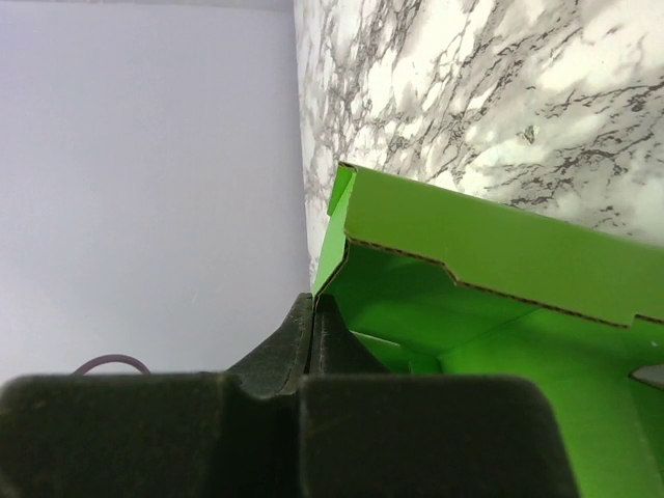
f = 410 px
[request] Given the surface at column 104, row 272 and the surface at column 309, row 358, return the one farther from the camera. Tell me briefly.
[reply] The surface at column 104, row 272.
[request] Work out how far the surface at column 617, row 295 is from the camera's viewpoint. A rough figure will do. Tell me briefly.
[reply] 87mm.
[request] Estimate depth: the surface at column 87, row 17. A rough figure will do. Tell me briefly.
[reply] Depth: 707mm.
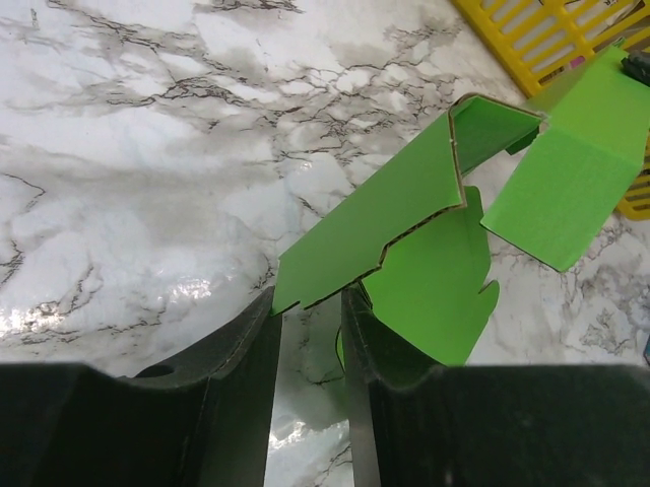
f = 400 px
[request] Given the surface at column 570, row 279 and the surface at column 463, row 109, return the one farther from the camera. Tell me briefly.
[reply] The surface at column 570, row 279.
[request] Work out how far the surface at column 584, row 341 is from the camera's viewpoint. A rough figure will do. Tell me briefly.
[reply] 341mm.
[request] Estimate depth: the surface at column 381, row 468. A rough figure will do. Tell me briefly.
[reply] Depth: 62mm.
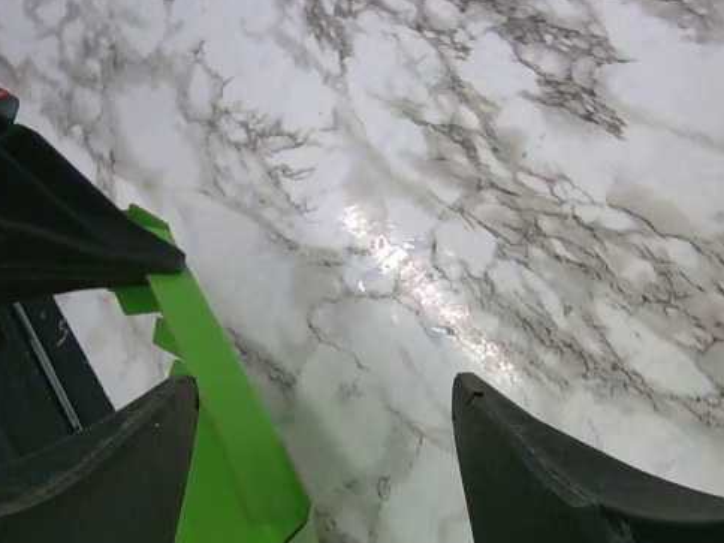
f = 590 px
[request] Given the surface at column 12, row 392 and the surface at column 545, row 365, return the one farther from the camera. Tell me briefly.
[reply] The surface at column 12, row 392.
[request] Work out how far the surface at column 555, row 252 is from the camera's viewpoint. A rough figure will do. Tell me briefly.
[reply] 364mm.
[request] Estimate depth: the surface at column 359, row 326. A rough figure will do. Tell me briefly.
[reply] Depth: 379mm.
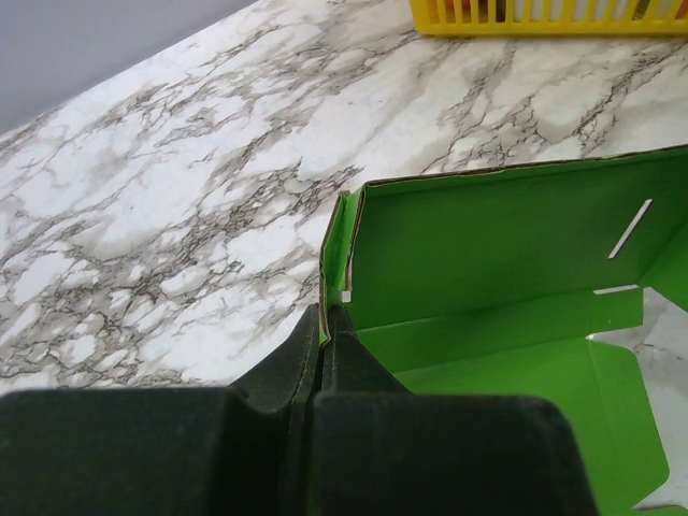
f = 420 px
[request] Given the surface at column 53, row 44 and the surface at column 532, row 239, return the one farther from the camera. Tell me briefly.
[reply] The surface at column 53, row 44.
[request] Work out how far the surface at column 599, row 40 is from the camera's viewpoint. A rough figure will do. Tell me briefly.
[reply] 356mm.
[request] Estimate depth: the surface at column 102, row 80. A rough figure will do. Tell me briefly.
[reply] Depth: 511mm.
